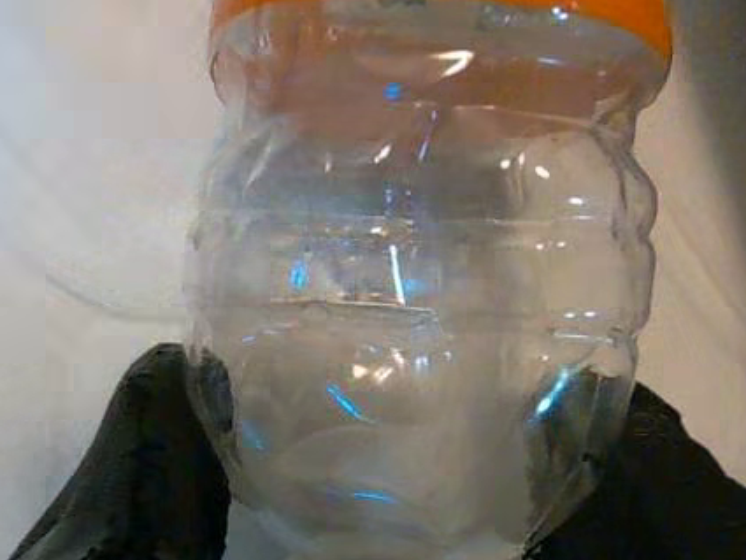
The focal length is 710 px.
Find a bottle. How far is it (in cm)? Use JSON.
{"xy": [422, 257], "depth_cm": 7.1}
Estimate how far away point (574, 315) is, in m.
0.072
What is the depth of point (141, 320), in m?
0.130
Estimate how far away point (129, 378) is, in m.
0.087
